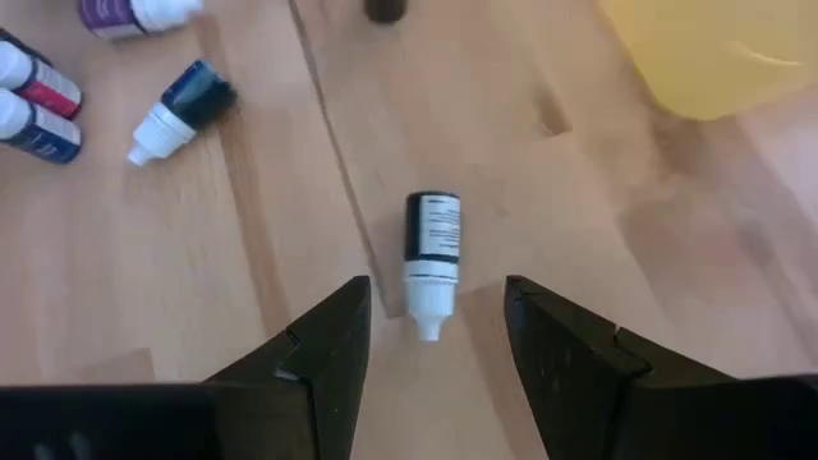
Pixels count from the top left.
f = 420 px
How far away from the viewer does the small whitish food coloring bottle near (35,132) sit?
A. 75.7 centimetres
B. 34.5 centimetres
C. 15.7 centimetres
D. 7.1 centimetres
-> C
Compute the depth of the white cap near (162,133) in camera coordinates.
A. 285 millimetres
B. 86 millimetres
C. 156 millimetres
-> C
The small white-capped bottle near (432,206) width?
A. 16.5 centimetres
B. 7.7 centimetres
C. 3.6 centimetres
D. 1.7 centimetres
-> D
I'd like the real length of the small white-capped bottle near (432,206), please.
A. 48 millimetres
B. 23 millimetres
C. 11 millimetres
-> A
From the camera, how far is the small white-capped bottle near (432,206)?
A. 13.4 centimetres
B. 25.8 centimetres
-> A
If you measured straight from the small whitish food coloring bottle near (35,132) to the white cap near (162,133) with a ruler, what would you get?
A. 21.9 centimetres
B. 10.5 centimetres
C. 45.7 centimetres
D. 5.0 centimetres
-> D
